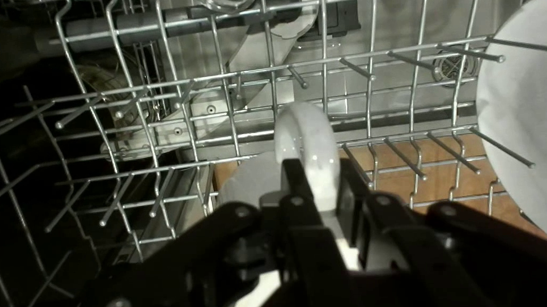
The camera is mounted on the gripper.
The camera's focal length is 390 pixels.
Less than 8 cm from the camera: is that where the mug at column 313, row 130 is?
No
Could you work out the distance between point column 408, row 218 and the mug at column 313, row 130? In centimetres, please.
6.1
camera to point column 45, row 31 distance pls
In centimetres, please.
30.9
